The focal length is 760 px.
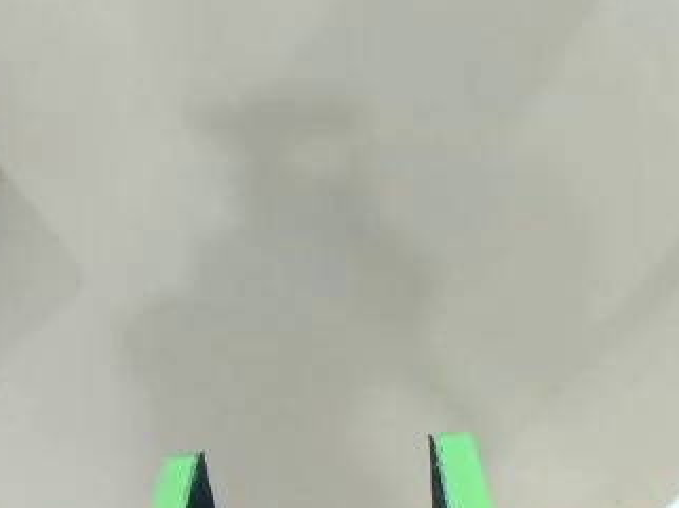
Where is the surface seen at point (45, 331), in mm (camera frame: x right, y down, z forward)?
(-151, 40, 372)

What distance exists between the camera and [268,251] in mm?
383

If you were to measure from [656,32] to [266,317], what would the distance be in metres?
0.270

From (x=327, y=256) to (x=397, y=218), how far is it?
0.133 feet

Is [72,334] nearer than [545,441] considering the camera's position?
Yes

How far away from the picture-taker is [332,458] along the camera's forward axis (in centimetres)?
39.2

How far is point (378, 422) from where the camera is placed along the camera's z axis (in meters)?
0.394

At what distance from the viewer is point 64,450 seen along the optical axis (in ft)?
1.234

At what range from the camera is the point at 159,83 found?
37.2 centimetres

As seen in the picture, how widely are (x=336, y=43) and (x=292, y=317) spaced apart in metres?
0.142

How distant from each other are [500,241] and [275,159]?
125 millimetres

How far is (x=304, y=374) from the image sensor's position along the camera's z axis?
388 mm

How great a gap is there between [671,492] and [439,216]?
222 millimetres

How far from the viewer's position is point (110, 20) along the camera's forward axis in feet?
1.204

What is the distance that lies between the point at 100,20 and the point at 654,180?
0.311 metres

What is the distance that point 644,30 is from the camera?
39.9cm

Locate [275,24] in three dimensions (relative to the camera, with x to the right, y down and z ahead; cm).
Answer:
(-3.2, -11.7, 37.7)

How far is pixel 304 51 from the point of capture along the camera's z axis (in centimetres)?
37.9

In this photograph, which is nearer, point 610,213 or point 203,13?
point 203,13

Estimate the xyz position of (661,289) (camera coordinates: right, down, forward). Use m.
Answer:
(0.183, 0.019, 0.408)
